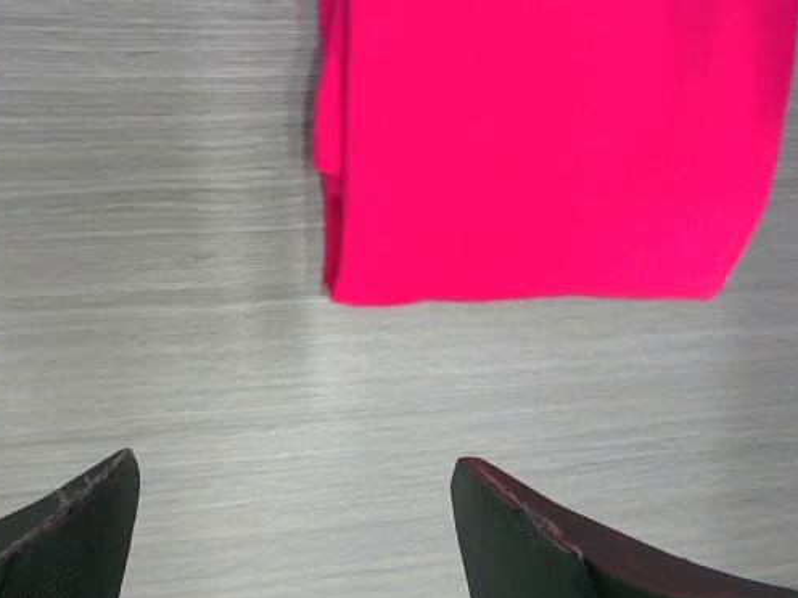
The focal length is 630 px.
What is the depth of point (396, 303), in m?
0.31
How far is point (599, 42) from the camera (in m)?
0.29
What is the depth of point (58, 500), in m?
0.11
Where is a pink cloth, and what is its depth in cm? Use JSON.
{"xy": [544, 148], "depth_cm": 29.5}
